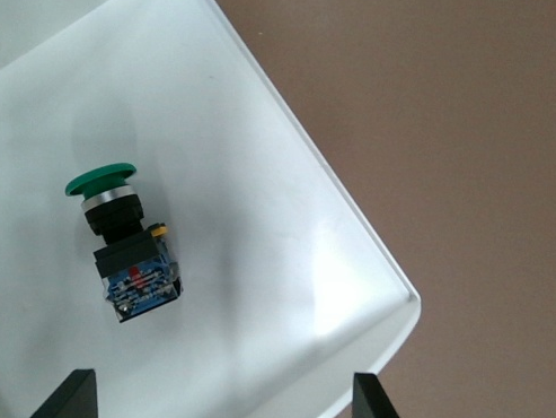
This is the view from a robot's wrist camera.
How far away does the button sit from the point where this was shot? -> 0.223 m
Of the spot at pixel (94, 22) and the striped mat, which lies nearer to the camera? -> striped mat not visible
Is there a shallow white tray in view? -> yes
